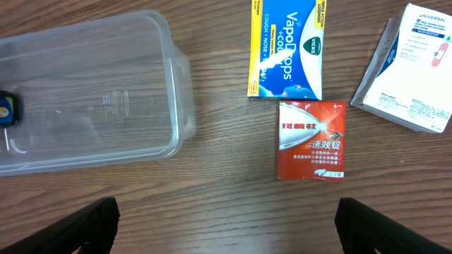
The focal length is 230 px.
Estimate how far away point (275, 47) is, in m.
0.25
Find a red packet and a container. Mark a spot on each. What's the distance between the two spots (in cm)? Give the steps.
Red packet: at (311, 119), depth ≈ 24.7 cm
Container: at (96, 73), depth ≈ 31.9 cm
Gap in the image plane ≈ 28.2 cm
Depth gap = 31.9 − 24.7 = 7.2 cm
Straight-line distance = √(gap in the image plane² + depth gap²) = √(28.2² + 7.2²) = 29.1 cm
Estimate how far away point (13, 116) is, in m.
0.33
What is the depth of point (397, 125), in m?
0.26
